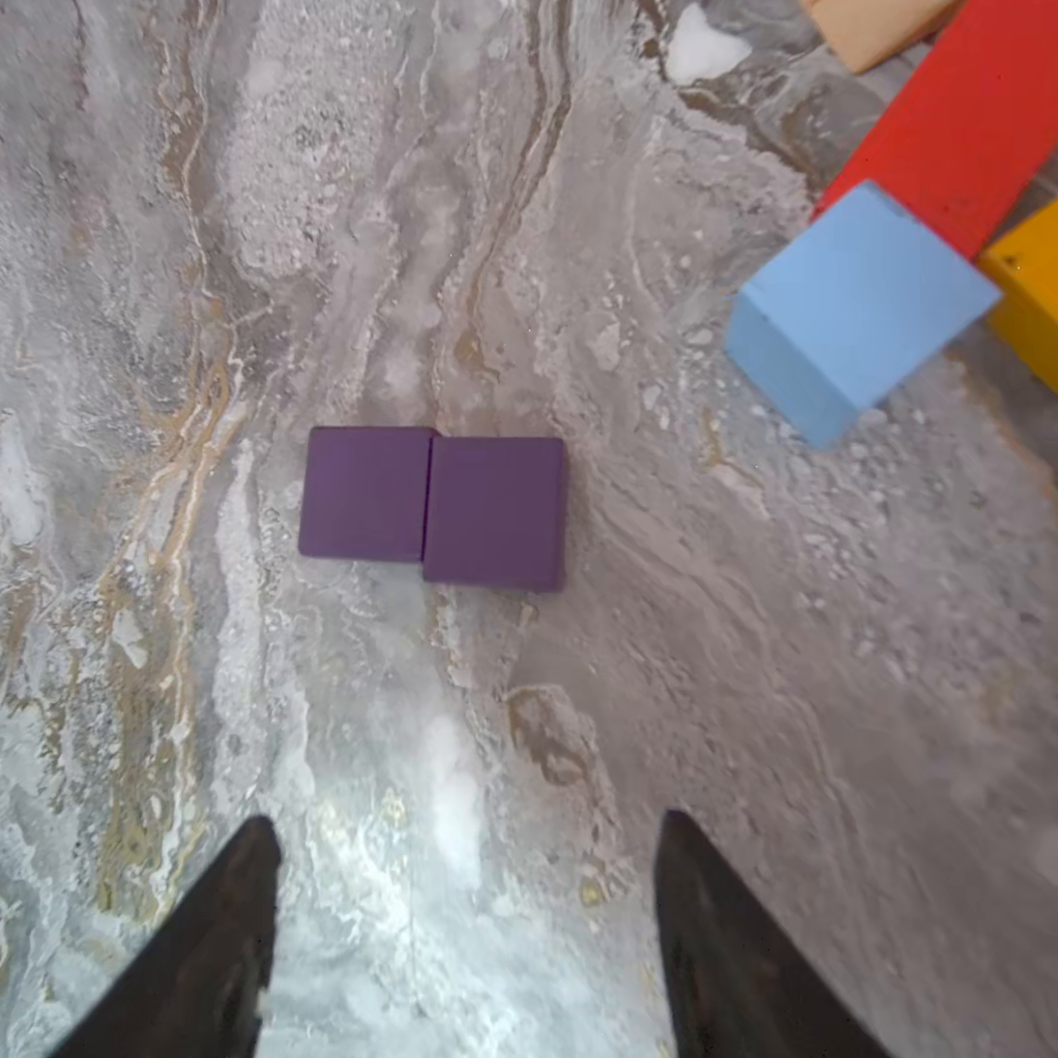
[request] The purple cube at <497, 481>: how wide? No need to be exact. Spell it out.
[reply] three centimetres
